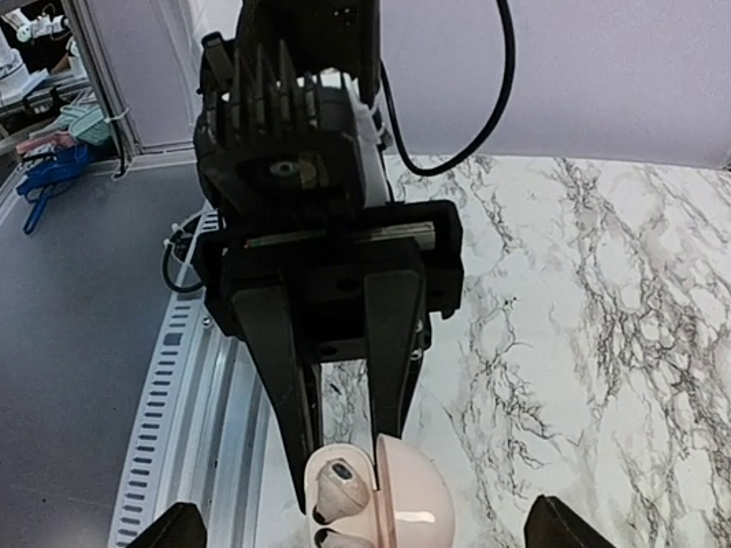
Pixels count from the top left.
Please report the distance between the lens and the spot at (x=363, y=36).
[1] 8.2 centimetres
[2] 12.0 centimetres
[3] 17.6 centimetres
[3] 17.6 centimetres

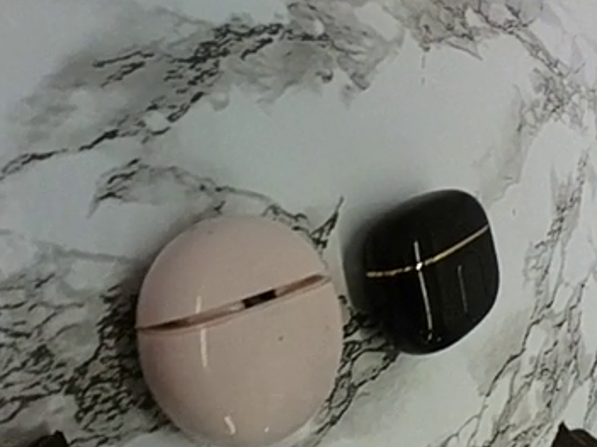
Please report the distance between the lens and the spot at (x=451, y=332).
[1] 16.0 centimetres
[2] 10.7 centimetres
[1] 16.0 centimetres

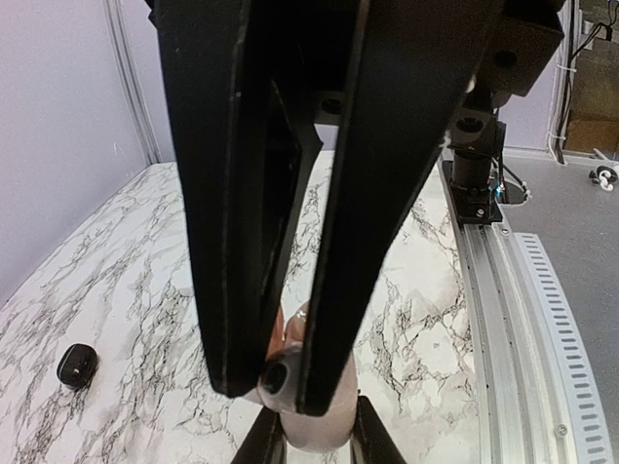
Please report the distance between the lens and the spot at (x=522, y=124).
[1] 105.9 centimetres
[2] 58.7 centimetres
[2] 58.7 centimetres

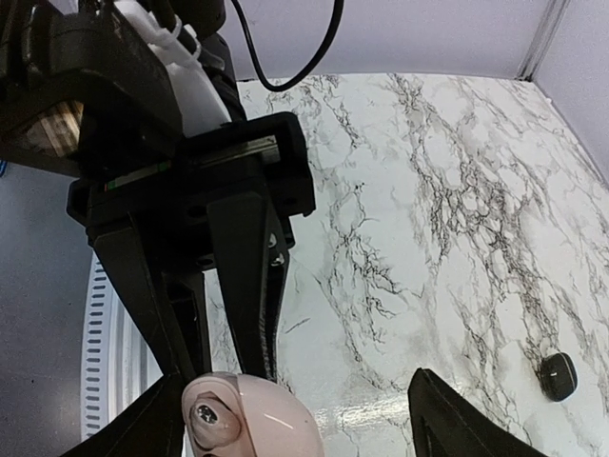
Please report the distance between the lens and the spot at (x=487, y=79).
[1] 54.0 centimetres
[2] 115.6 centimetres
[1] 54.0 centimetres

